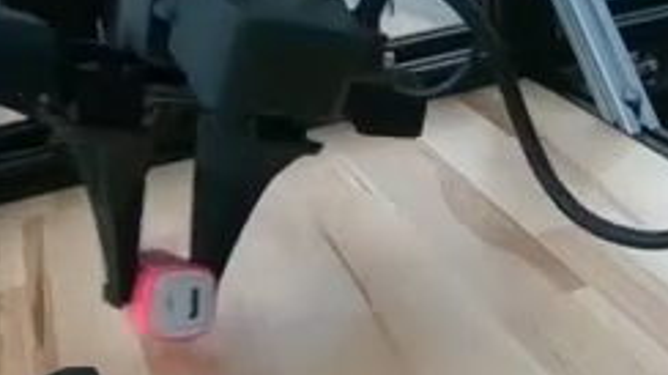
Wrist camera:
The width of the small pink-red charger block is 3.2cm.
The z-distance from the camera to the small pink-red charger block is 33.5cm.
